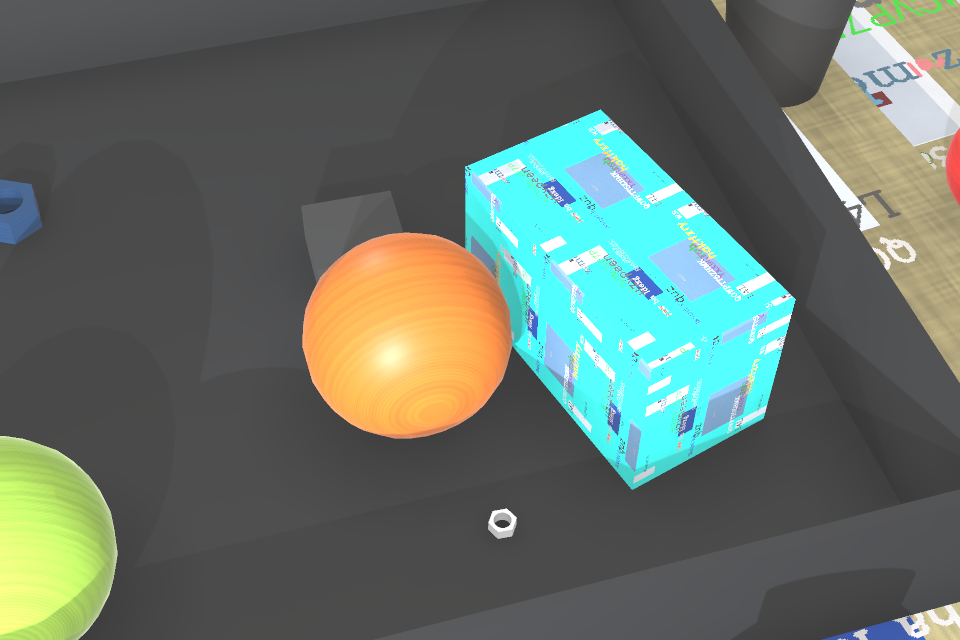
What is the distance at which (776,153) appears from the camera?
59.8cm

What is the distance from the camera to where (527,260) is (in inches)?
21.79

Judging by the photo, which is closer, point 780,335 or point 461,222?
point 780,335

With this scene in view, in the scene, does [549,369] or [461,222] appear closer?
[549,369]

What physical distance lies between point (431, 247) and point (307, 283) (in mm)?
110

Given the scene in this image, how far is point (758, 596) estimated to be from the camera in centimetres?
47.7

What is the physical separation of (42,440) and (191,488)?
0.218 feet

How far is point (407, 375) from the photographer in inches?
20.38

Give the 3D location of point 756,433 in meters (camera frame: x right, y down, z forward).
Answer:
(0.112, 0.046, 0.576)

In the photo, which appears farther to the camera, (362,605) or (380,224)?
(380,224)

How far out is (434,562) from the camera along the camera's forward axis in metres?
0.535

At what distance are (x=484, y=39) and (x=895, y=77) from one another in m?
0.211

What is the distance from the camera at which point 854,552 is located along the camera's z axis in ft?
1.552

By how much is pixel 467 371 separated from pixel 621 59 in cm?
26.6

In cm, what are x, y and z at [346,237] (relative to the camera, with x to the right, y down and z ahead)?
(-5.8, -3.6, 61.8)

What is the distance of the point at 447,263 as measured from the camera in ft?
1.735

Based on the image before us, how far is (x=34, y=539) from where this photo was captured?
455mm

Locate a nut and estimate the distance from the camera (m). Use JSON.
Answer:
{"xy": [502, 516], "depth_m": 0.546}
